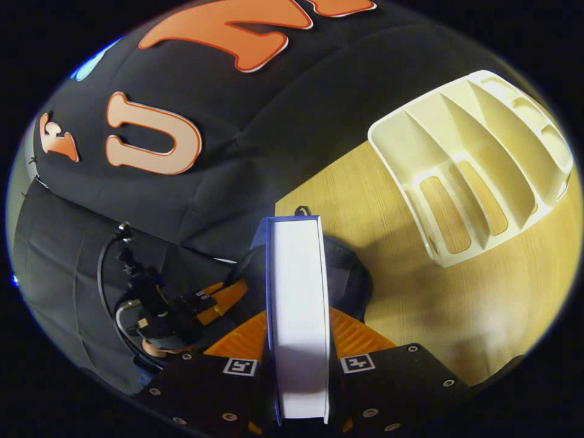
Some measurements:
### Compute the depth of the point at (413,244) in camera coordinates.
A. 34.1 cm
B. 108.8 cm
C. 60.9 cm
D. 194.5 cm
A

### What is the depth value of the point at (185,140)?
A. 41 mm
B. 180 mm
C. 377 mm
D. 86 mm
C

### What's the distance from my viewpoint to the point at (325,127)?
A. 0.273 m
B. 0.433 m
B

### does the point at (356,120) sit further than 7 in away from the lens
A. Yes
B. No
A

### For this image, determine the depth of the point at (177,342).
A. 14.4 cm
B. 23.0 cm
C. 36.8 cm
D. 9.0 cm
A

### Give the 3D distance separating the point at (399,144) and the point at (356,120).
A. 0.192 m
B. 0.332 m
A

